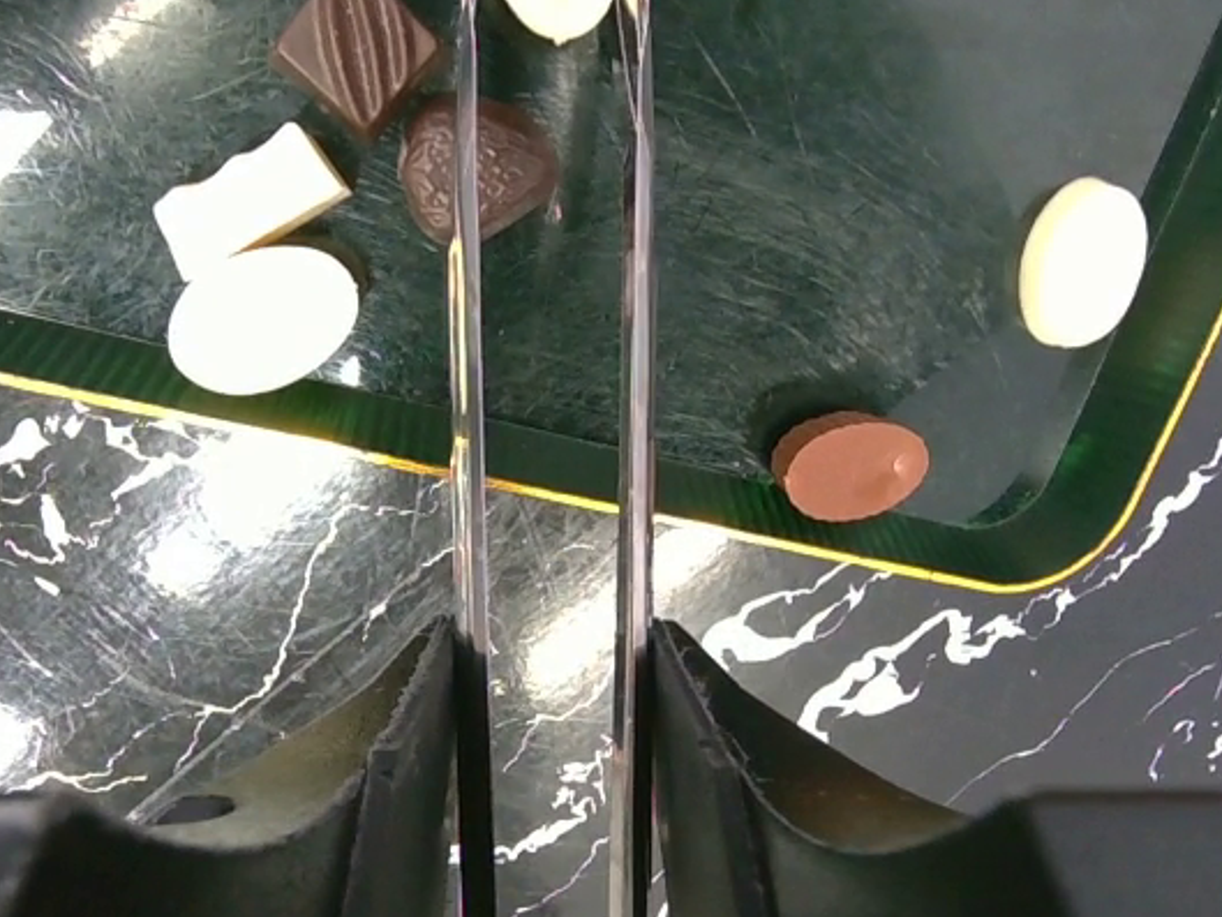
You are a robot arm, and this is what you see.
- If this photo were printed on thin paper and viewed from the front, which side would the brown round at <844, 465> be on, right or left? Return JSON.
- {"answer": "right"}
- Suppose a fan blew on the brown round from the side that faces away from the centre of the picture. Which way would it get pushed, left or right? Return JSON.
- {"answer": "left"}
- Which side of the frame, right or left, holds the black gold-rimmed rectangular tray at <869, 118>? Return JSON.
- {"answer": "right"}
